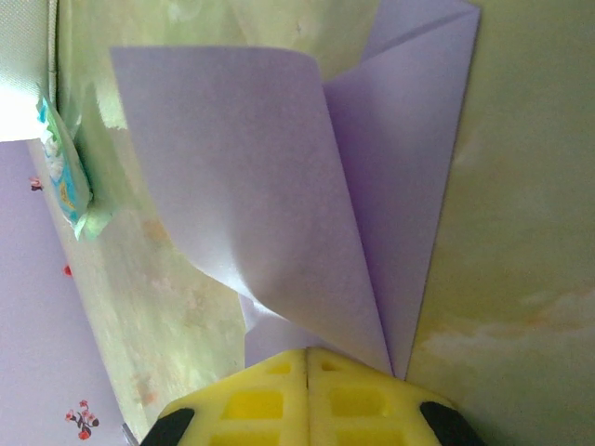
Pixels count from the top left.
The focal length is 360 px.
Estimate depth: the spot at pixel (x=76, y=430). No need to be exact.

26 in.

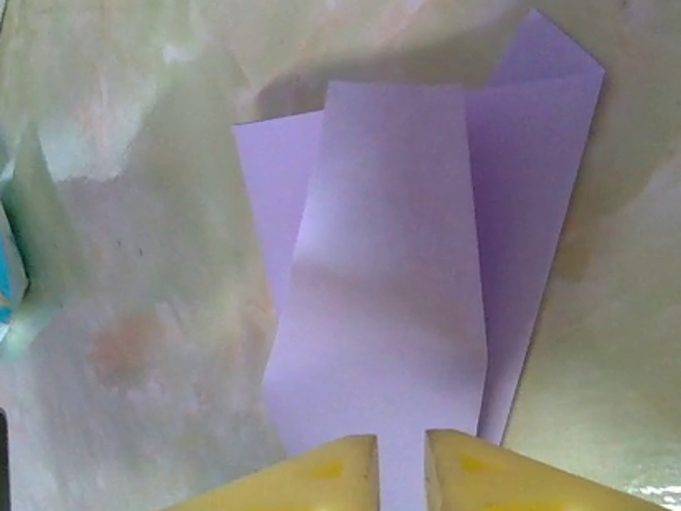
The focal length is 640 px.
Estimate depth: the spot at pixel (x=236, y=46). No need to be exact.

6 in.

